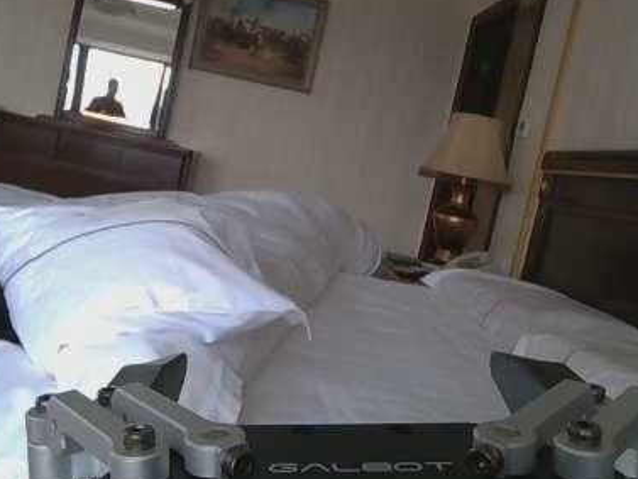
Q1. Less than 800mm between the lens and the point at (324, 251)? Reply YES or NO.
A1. NO.

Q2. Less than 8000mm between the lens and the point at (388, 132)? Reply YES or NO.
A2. YES.

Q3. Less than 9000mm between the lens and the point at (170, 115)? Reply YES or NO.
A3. YES.

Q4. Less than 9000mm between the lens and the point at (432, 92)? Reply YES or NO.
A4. YES.

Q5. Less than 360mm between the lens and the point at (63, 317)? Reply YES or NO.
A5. NO.

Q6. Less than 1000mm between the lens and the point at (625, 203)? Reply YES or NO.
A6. NO.

